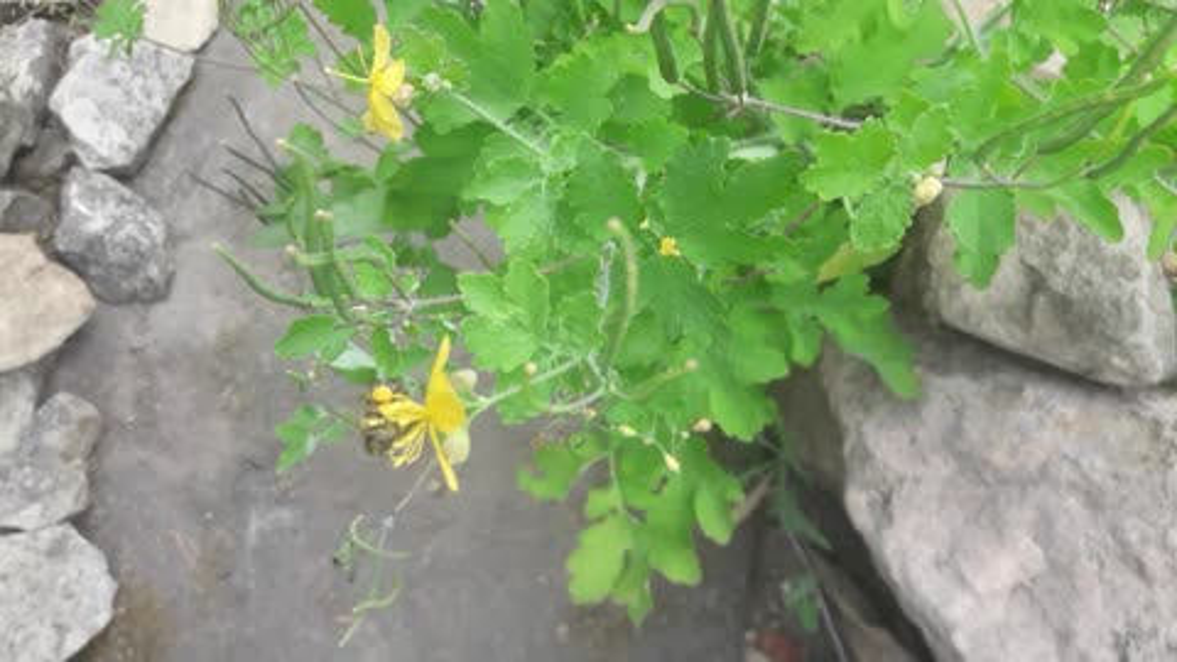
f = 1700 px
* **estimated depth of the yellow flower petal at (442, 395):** 26.5 centimetres
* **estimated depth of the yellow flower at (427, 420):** 27.2 centimetres
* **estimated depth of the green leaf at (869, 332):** 41.0 centimetres
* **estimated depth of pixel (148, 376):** 51.8 centimetres
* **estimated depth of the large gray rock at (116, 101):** 53.1 centimetres
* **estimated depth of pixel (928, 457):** 41.4 centimetres
